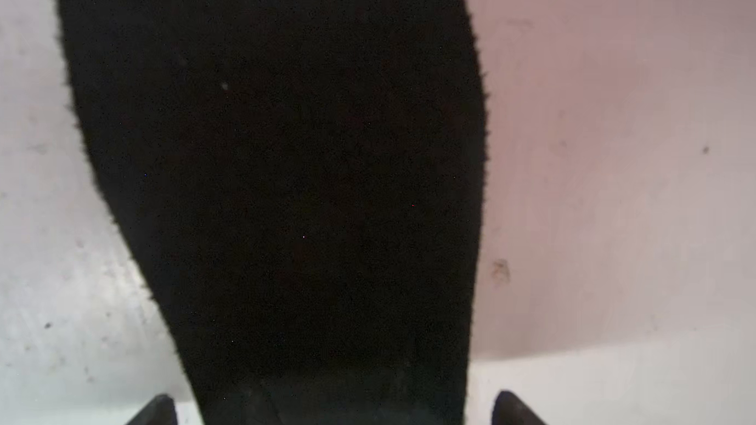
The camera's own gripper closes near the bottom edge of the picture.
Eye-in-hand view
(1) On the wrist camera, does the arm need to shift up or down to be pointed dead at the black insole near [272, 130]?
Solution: Up
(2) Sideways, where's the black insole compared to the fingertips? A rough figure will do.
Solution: 15 mm to the left
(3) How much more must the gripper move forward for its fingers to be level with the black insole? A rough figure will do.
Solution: 15 mm
